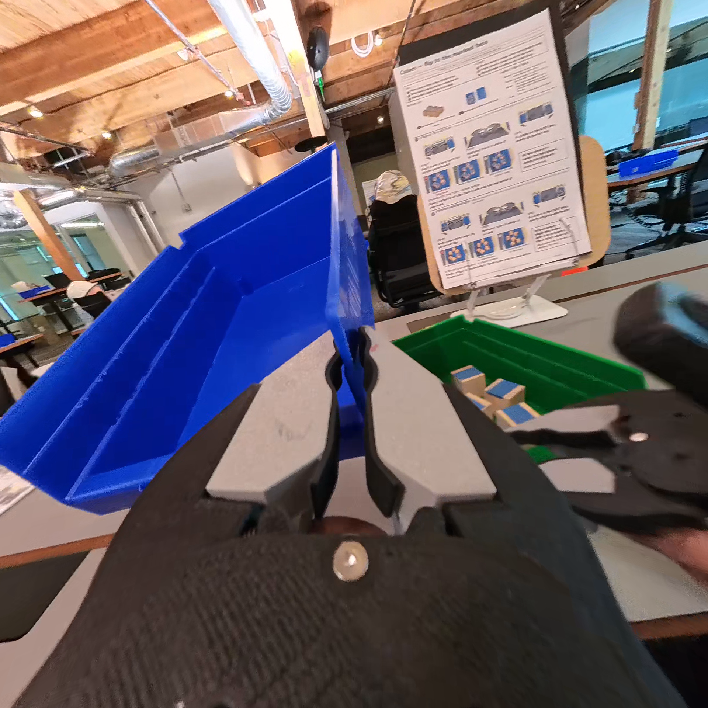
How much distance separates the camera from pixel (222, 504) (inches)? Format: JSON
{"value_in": 2.4}
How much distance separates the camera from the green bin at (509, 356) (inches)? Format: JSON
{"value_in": 16.8}
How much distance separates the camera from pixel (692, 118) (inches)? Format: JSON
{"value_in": 177.3}
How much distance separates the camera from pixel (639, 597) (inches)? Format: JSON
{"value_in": 9.0}
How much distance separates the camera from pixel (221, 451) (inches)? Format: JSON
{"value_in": 2.9}
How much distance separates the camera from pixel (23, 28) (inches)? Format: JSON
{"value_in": 113.8}
